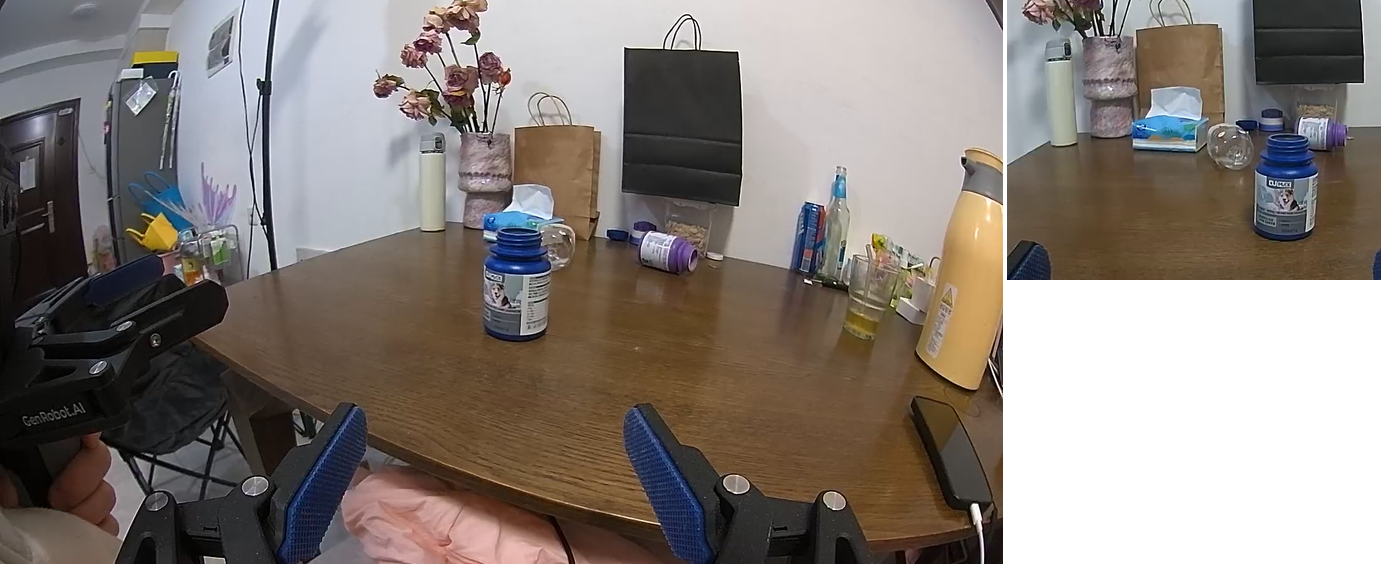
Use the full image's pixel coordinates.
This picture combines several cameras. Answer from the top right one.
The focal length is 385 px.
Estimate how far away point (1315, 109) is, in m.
0.879
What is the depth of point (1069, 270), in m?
0.312
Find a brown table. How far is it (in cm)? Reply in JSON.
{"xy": [1151, 266], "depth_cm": 32.3}
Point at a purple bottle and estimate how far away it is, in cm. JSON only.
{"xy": [1321, 134], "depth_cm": 70.1}
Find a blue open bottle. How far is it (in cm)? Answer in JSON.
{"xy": [1285, 196], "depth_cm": 35.4}
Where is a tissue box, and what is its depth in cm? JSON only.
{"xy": [1171, 128], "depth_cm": 72.6}
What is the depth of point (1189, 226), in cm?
40.7
